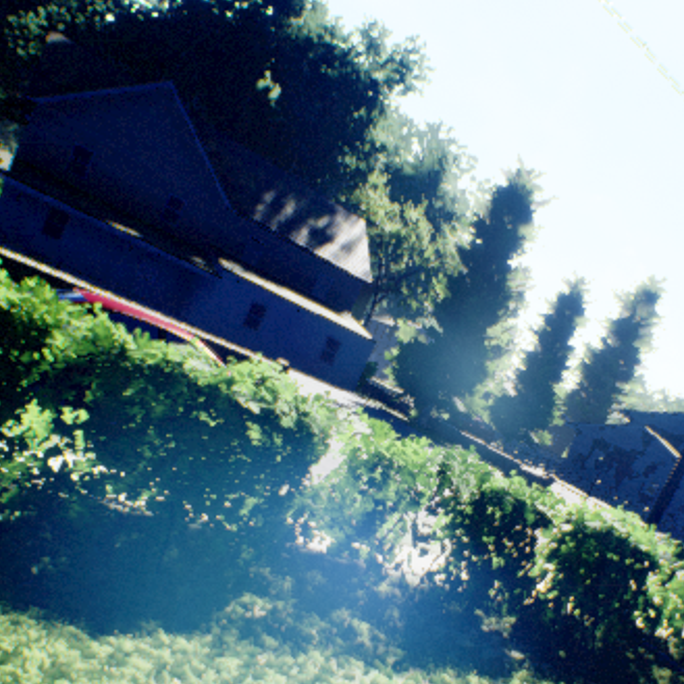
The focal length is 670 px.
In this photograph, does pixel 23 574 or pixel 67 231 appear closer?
pixel 23 574

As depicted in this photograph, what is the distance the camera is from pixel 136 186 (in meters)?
40.4

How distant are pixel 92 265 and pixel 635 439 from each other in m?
40.0

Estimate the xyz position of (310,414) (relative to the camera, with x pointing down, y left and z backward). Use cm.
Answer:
(75, 28, -659)

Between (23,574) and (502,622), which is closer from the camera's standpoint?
(23,574)

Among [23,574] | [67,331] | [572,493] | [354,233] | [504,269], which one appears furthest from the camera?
[354,233]

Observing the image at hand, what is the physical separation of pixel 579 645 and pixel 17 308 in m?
7.47

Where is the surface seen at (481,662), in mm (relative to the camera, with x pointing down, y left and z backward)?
(3352, -1454, -6395)

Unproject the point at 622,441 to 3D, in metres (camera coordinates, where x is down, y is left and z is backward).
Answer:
(8.02, -22.73, -50.80)

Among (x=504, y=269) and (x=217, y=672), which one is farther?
(x=504, y=269)

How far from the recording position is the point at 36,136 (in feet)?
125

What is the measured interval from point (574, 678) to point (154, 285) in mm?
37686

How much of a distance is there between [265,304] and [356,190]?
19.7 meters

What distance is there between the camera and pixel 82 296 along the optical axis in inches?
366

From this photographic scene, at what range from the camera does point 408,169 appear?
78.9 meters

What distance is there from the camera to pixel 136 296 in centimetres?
3992

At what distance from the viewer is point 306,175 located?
171 ft

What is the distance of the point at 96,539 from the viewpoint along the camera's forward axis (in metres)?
5.77

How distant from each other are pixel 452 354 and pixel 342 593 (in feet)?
108

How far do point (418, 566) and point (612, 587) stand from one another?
277 centimetres

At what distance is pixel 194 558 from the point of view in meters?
6.25

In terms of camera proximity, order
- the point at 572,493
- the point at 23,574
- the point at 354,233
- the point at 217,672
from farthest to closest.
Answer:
the point at 354,233 > the point at 572,493 > the point at 23,574 > the point at 217,672

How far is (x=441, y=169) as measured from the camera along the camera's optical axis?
267ft
